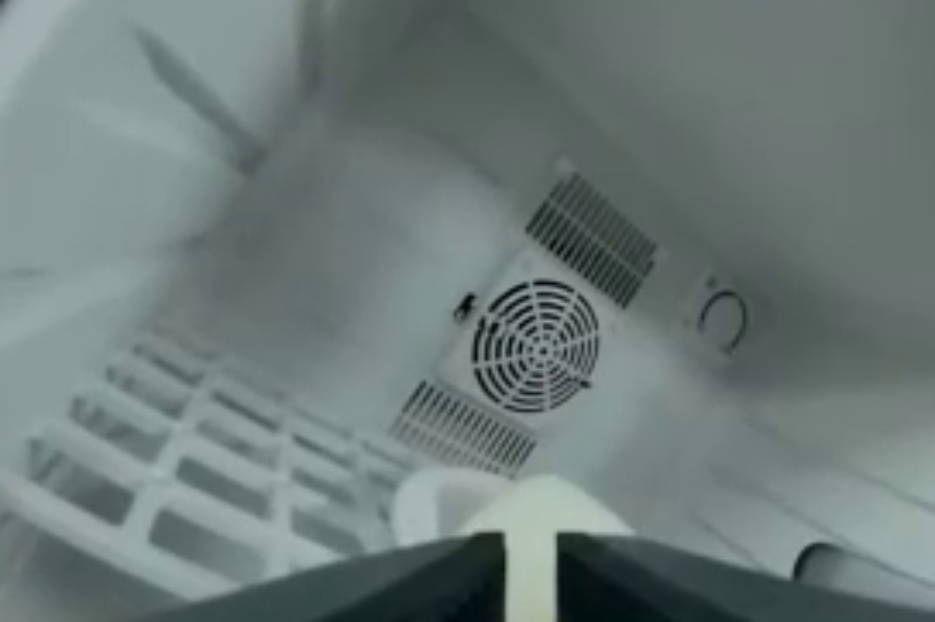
A gripper closing on the round fan grille located at (537, 335) needs an opening of about 7.5 centimetres.
